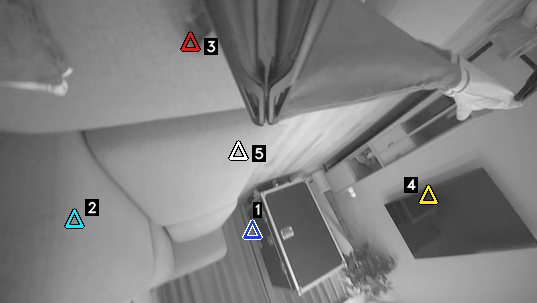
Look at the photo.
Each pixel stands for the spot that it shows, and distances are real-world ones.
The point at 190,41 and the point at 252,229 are 357 cm apart.
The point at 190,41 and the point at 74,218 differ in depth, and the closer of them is the point at 190,41.
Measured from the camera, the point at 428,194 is 218 cm away.
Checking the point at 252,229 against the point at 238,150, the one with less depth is the point at 238,150.
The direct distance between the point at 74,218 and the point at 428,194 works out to 281 cm.
